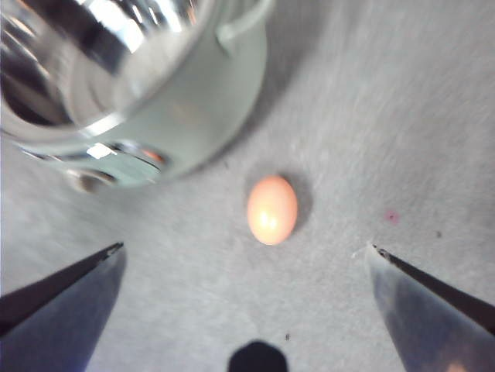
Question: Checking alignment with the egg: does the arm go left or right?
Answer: right

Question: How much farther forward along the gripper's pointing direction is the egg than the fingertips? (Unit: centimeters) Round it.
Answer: 15

